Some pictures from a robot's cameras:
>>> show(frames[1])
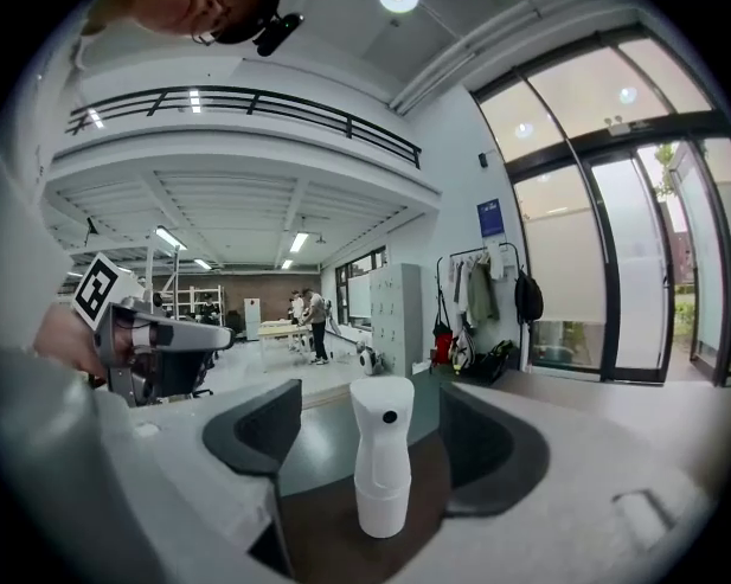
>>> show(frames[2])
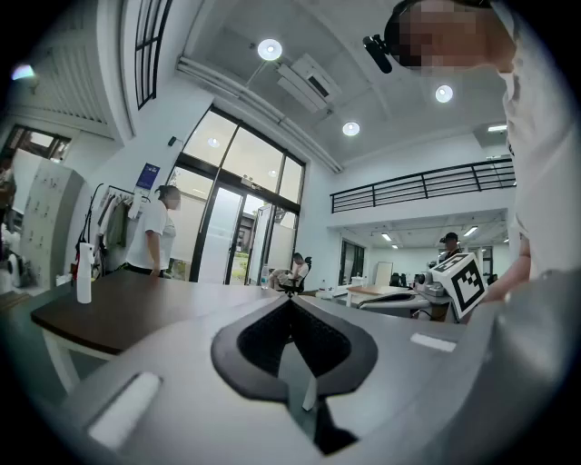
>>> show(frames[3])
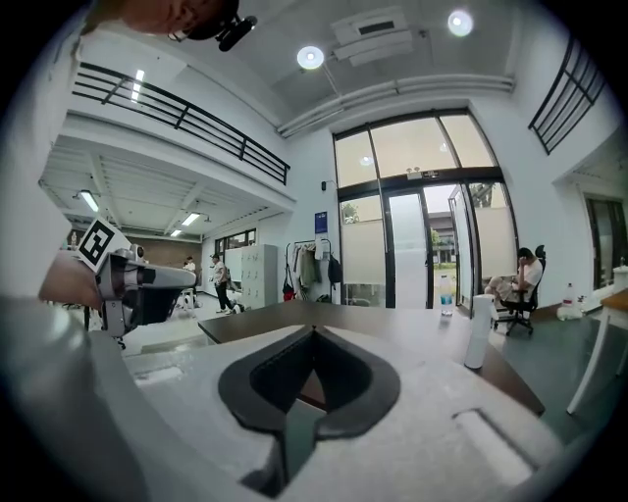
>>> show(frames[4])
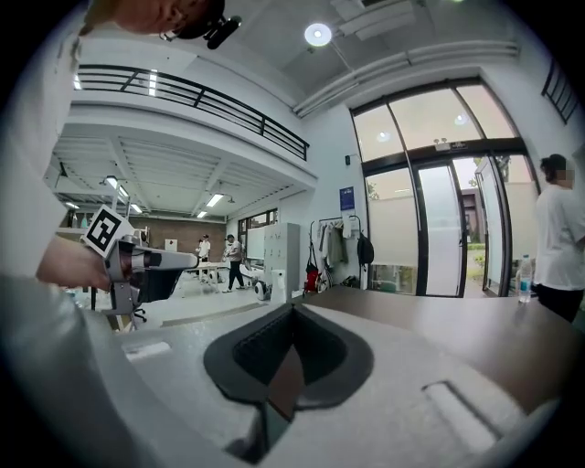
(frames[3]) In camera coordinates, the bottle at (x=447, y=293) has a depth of two feet.
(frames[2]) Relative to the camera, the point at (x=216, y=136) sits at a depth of nine feet.
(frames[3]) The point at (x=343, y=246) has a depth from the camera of ten feet.
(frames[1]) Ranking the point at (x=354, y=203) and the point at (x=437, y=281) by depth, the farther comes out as the point at (x=354, y=203).
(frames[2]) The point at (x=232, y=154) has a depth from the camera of ten feet.
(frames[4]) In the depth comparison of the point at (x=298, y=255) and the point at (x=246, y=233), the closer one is the point at (x=298, y=255).
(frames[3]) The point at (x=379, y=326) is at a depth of two feet.
